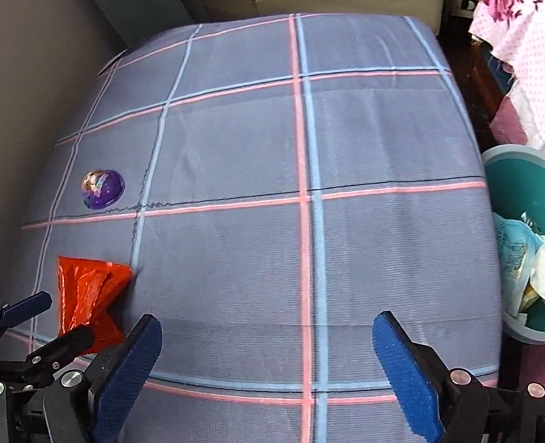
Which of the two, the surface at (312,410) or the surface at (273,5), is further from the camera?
the surface at (273,5)
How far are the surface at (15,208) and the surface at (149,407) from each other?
49.1 cm
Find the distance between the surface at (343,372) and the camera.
18.7 cm
